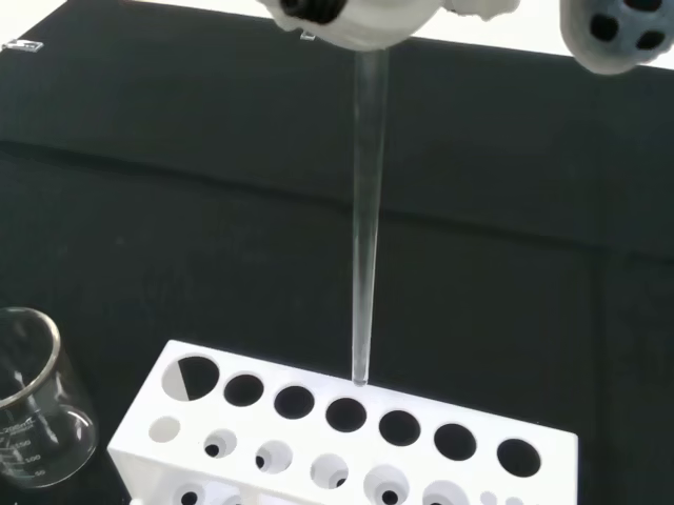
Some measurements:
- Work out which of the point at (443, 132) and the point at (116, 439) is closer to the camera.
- the point at (116, 439)
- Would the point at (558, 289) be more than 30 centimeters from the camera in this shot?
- yes
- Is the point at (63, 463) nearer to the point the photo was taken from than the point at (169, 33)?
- yes
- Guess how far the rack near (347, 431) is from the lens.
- roughly 34.9 centimeters
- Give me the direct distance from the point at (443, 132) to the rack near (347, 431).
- roughly 41.1 centimeters
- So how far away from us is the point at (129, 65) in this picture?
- roughly 77.4 centimeters
